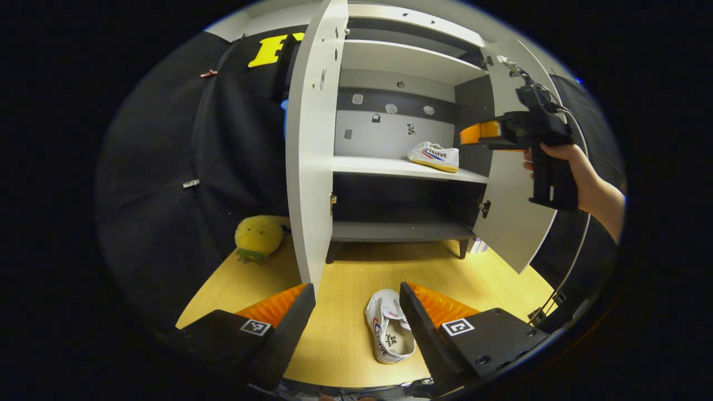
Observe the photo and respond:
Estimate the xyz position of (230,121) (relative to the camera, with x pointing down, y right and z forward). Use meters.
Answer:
(-0.433, -0.594, 0.604)

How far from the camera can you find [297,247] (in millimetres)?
208

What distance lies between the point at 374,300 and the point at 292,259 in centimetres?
29.6

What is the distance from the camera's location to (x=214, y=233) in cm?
72.2

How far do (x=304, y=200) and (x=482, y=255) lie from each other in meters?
0.666

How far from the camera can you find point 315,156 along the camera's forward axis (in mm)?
226

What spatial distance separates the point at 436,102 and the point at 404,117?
6.88 inches

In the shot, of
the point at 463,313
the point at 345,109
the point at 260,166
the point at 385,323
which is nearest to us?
the point at 463,313

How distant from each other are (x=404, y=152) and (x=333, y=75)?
1.515 ft

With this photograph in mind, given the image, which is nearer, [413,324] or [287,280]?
[413,324]

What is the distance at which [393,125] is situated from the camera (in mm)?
617

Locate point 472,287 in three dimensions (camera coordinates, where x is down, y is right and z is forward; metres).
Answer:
(0.294, 0.352, 0.393)

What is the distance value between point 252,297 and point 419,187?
2.374ft

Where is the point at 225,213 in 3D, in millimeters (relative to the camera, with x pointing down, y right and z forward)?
(65, -684, 752)

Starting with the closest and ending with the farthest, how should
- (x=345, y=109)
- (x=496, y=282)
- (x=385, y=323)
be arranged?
(x=385, y=323) < (x=496, y=282) < (x=345, y=109)

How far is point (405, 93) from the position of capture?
0.567m

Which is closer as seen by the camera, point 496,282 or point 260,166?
point 496,282

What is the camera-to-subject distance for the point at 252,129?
0.644 meters

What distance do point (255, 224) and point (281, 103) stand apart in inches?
22.91

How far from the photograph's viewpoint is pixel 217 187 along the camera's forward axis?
2.245ft

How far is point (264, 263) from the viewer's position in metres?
0.466

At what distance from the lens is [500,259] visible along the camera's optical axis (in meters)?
0.485

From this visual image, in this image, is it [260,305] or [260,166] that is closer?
[260,305]
